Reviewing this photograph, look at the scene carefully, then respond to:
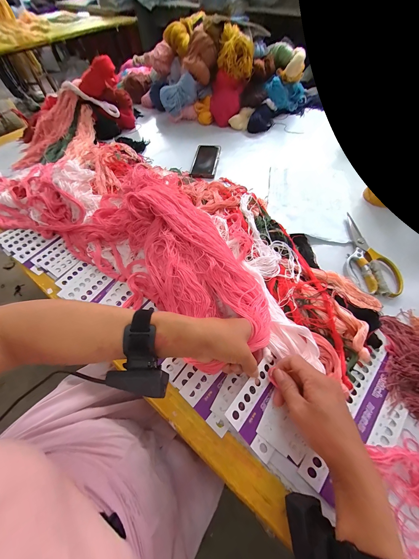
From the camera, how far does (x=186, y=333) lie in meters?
0.251

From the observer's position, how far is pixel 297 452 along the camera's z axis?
283 millimetres

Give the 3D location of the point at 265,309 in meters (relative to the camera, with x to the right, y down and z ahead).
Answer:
(0.084, 0.044, 0.322)

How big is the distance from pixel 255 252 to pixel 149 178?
0.286 meters

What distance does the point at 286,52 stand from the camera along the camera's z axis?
0.751 metres

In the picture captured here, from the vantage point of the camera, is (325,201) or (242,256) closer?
(242,256)

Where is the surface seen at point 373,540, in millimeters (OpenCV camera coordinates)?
(135, 216, 177)

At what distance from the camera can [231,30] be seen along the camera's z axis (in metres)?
0.684

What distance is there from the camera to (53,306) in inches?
9.64

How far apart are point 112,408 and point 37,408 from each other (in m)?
0.115

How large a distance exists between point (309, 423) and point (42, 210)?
2.165 ft

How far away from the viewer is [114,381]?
0.844ft

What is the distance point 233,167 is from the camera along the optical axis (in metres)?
0.653

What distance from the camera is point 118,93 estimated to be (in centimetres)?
73.4

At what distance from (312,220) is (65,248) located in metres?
0.580

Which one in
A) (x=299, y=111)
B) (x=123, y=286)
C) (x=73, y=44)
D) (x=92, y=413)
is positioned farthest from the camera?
(x=73, y=44)

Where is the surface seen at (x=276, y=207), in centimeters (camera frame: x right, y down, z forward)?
(16.6, -18.0, 53.4)

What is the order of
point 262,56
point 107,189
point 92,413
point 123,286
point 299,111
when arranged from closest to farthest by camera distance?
1. point 92,413
2. point 123,286
3. point 107,189
4. point 262,56
5. point 299,111

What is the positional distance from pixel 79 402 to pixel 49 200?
1.463ft

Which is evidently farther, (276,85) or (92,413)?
(276,85)

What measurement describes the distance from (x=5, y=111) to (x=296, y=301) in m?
2.157

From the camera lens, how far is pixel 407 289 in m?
0.433

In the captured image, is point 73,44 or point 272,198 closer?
point 272,198
